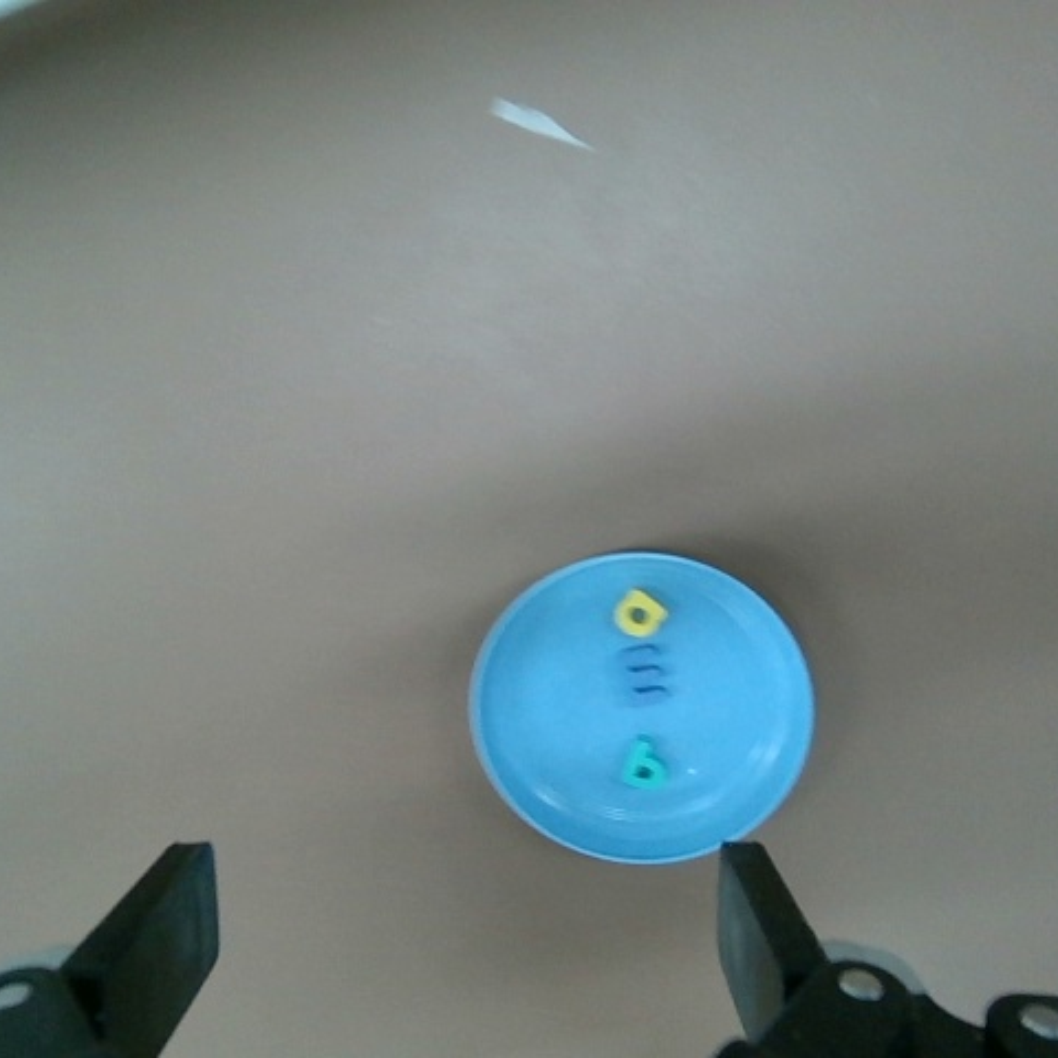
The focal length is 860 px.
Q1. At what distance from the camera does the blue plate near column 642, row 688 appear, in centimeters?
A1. 51.3 centimeters

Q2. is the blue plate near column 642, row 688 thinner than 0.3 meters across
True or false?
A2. True

